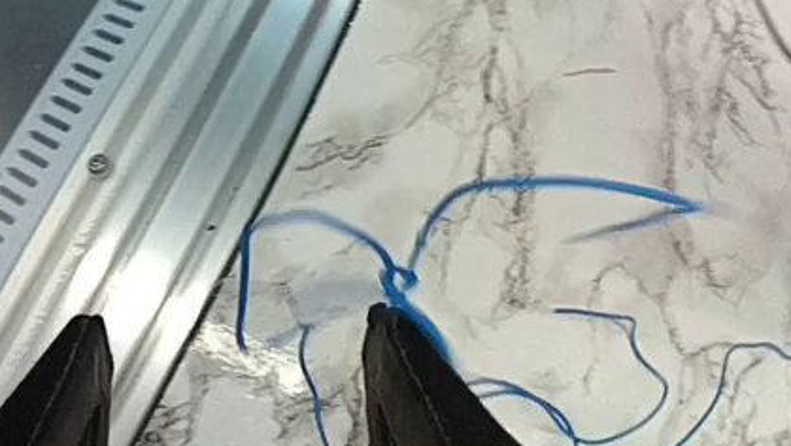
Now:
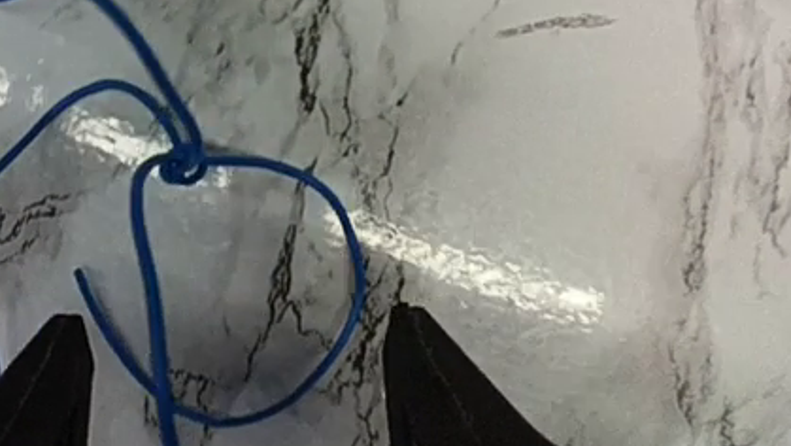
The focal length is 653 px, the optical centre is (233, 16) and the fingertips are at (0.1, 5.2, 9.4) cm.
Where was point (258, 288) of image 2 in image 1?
[470, 175]
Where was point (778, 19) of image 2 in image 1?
[703, 71]
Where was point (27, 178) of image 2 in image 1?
[365, 129]
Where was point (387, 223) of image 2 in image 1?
[525, 148]
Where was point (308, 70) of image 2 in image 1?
[487, 87]
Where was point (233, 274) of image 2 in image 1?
[459, 167]
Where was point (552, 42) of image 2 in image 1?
[588, 79]
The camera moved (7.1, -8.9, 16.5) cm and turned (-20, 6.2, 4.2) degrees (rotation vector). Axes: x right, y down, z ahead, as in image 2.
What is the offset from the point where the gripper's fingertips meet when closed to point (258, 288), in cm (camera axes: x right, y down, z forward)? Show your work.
Same point in image 1: (470, 175)
Lens distortion: noticeable, but triangulation still works here
With the camera's turn undone = (470, 175) rotated by (20, -6.2, -4.2) degrees = (391, -72)
Parallax in y = -72 − 288 = -360 px
Pixels from centre = -72 − 16 = -88 px
Depth = (focal length × move down − pixels from centre × move ahead) ÷ parallax = (653 × (-8.9) − (-88) × 16.5) ÷ (-360) = (-5811.7 − (-1452)) ÷ (-360) = -4359.7 ÷ (-360) = 12.1 cm
Right of the camera ≈ 0.5 cm
Down from the camera ≈ 5.3 cm
Offset = (right, down, depth) − fingertips = (0.5, 5.3, 12.1) − (0.1, 5.2, 9.4) = (0.4, 0.1, 2.7) cm
Between the fingers? no
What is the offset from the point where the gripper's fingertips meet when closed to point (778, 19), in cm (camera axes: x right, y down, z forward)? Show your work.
Same point in image 1: (703, 71)
Lens distortion: noticeable, but triangulation still works here
With the camera's turn undone = (703, 71) rotated by (20, -6.2, -4.2) degrees = (613, -189)
Parallax in y = -189 − 19 = -208 px
Pixels from centre = -189 − 16 = -205 px
Depth = (focal length × move down − pixels from centre × move ahead) ÷ parallax = (653 × (-8.9) − (-205) × 16.5) ÷ (-208) = (-5811.7 − (-3382.5)) ÷ (-208) = -2429.2 ÷ (-208) = 11.7 cm
Right of the camera ≈ 12.9 cm
Down from the camera ≈ 0.1 cm
Offset = (right, down, depth) − fingertips = (12.9, 0.1, 11.7) − (0.1, 5.2, 9.4) = (12.8, -5.1, 2.3) cm
Between the fingers? no
